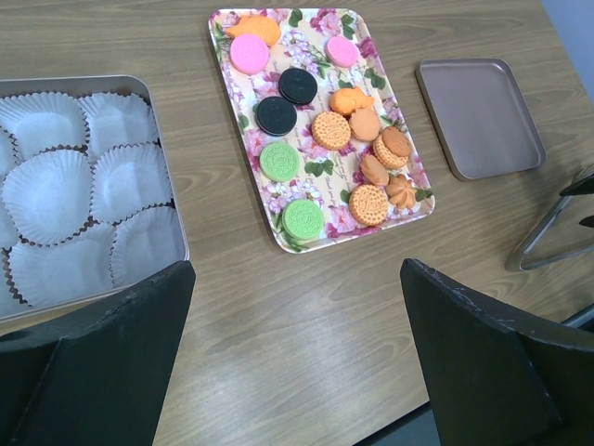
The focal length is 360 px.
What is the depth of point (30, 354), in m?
0.062
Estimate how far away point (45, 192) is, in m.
0.294
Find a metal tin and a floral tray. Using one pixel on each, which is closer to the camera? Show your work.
Metal tin: pixel (485, 129), depth ≈ 53.2 cm
Floral tray: pixel (327, 178), depth ≈ 41.5 cm
Comparison: 41.5 < 53.2
Closer to the camera: floral tray
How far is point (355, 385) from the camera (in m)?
0.371
